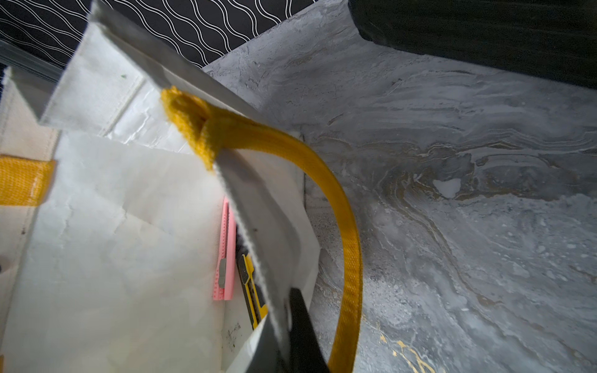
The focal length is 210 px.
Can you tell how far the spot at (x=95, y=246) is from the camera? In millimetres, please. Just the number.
232
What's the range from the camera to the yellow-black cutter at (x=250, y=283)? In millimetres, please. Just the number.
279
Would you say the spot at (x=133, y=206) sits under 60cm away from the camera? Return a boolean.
true
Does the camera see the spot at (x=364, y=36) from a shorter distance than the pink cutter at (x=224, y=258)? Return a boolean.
true
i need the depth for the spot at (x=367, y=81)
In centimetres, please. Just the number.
26.9
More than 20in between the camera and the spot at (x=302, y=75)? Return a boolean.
false
